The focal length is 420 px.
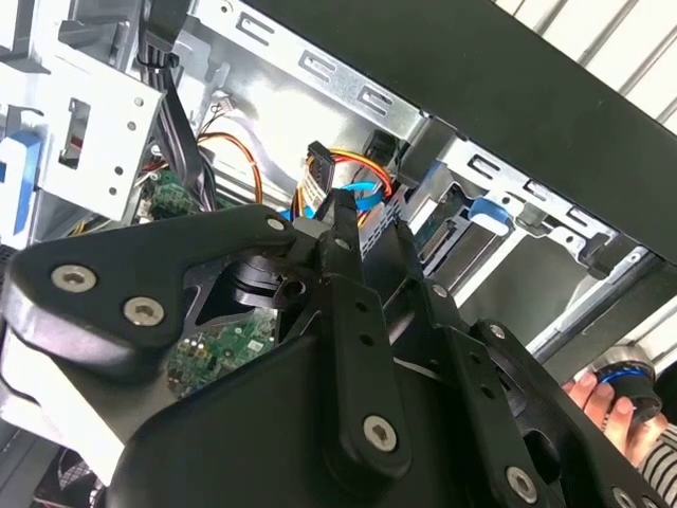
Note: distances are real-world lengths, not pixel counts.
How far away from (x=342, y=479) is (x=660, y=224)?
16.3cm

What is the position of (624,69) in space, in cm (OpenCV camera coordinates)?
(20.5, -13.0, 29.4)

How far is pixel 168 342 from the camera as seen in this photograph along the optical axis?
66 mm

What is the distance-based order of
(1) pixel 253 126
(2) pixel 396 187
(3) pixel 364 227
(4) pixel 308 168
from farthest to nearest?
1. (1) pixel 253 126
2. (3) pixel 364 227
3. (2) pixel 396 187
4. (4) pixel 308 168

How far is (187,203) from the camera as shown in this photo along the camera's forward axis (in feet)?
1.09

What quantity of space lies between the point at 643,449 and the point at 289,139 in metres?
0.47

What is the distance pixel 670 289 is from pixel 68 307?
0.21m

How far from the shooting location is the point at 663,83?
29.8 cm

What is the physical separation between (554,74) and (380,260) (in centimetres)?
8.1

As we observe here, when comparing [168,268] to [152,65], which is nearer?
[168,268]

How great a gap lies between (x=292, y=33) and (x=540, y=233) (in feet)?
0.42

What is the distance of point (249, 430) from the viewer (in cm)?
6.2

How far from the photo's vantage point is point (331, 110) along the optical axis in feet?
1.01

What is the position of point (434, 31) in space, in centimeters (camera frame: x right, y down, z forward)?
(3.0, -6.7, 12.6)

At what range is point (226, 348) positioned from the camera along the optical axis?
41.5 centimetres

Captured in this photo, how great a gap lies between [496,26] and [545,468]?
0.395 ft

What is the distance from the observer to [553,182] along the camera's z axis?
150 millimetres

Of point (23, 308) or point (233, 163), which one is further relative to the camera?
point (233, 163)

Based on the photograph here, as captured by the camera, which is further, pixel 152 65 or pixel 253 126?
pixel 253 126

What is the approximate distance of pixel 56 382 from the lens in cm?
6.3

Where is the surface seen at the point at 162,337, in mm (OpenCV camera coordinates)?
(-27, 13, 66)

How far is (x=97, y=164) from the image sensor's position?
16.4cm

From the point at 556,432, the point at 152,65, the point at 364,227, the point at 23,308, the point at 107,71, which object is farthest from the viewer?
the point at 364,227
